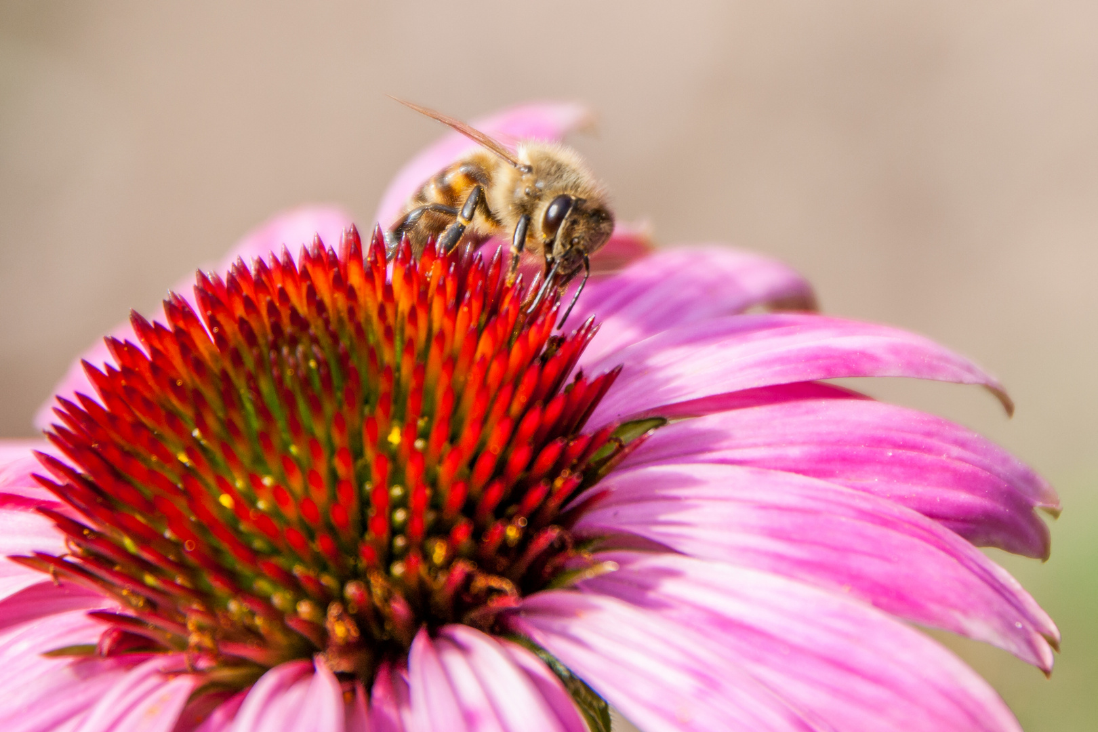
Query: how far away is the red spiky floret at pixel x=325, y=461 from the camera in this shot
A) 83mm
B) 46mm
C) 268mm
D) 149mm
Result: A
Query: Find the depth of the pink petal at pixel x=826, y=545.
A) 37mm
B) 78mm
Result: B
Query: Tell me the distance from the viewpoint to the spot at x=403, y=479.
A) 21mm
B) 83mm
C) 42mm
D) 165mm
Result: B
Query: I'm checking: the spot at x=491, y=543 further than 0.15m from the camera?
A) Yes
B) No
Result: B
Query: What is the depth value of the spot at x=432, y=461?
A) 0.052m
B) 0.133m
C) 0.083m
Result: C
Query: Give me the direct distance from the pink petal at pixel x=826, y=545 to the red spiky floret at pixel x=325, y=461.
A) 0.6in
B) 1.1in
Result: B
